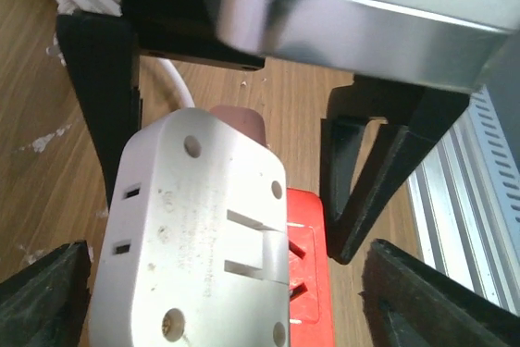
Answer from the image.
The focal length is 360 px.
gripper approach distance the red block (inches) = 0.3
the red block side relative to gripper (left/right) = right
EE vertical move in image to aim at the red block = down
